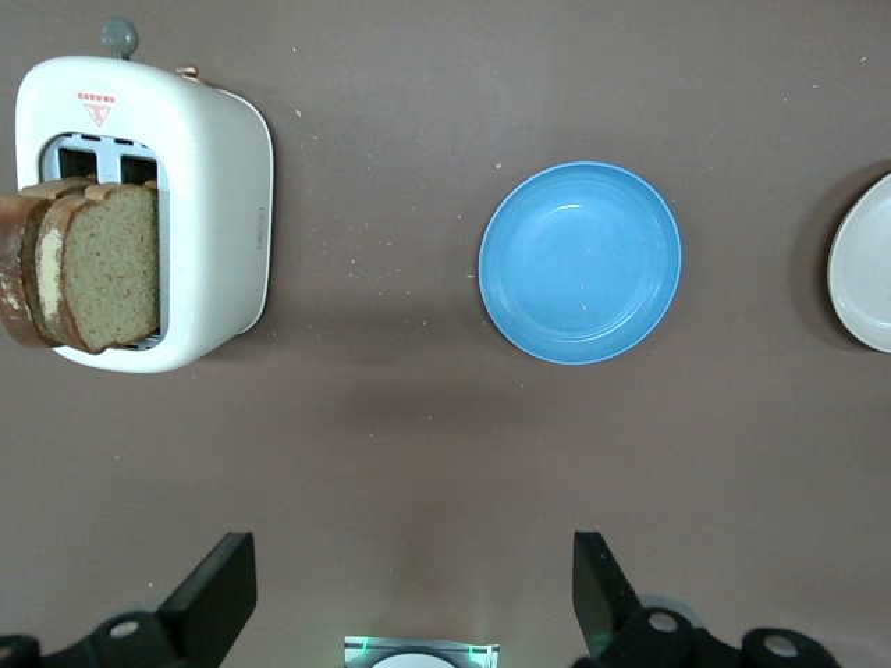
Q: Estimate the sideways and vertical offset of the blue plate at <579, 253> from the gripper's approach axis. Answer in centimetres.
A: right 14.0 cm; up 11.5 cm
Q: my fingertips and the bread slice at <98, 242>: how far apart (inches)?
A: 11.9 in
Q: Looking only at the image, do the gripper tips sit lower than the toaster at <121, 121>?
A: yes
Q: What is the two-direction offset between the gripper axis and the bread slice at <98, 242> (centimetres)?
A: left 21.3 cm; up 10.8 cm
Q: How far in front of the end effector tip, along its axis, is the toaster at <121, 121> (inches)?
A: 8.4 in
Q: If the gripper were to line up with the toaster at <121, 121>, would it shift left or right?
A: left
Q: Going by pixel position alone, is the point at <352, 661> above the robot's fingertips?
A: no
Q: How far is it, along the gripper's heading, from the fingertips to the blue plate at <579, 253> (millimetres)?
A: 389 mm
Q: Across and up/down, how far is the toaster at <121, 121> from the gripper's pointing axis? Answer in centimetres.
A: left 21.1 cm; up 19.1 cm
